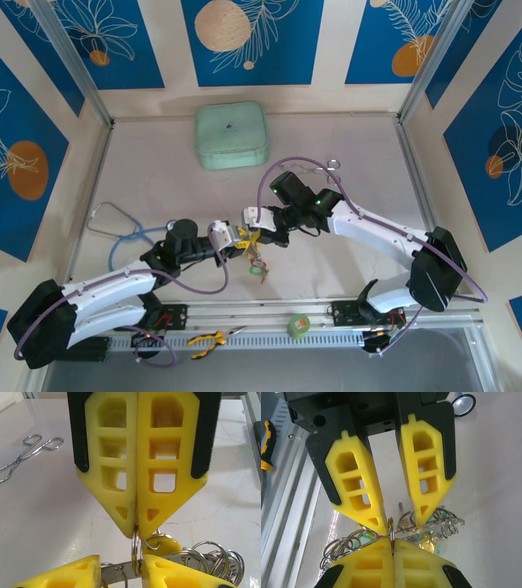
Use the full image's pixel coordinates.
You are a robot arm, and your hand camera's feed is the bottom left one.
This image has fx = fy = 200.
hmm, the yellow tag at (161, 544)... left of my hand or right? Easy: right.
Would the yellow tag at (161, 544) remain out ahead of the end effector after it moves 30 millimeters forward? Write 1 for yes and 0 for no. 0
